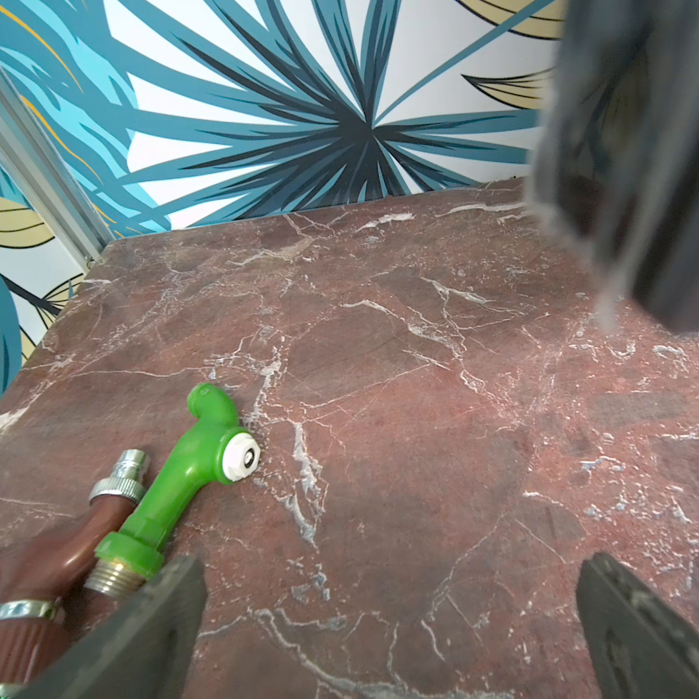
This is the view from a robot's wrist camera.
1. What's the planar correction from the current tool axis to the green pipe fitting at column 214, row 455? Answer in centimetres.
8.8 cm left, then 4.4 cm down
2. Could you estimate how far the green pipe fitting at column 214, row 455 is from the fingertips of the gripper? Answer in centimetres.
13.2 cm
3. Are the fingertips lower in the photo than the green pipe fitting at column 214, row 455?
yes
